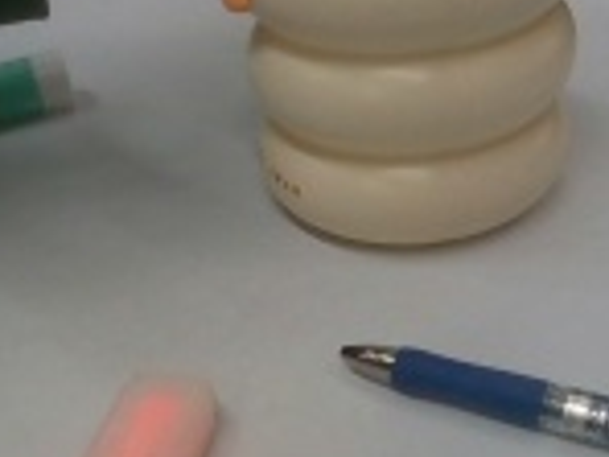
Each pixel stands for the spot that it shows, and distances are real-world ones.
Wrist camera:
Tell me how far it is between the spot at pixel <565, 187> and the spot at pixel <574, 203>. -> 10 mm
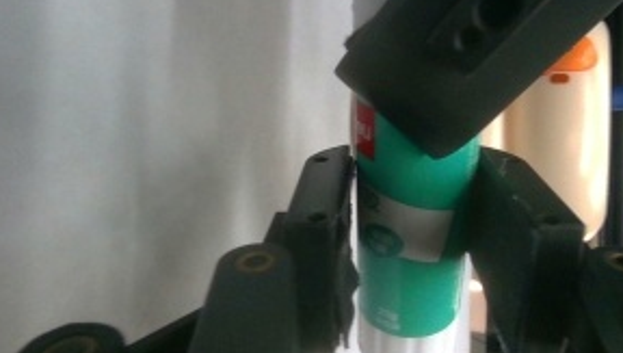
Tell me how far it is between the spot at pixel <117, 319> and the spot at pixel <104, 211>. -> 24 mm
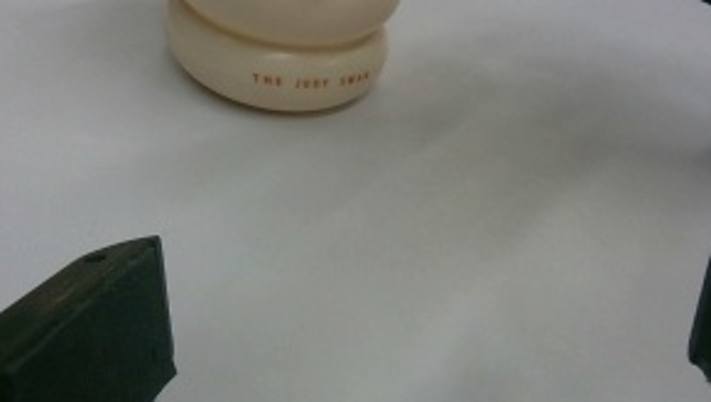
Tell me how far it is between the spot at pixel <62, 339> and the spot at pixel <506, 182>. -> 207 mm
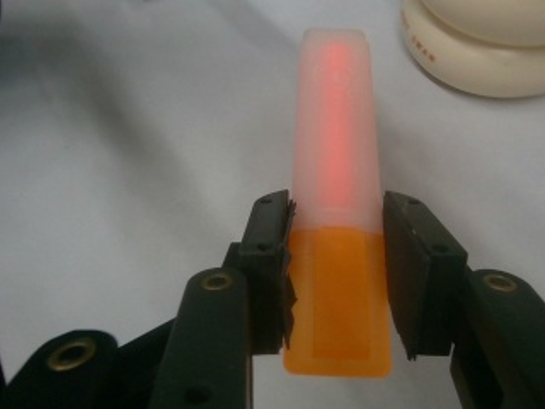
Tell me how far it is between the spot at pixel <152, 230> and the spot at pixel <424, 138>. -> 144 mm
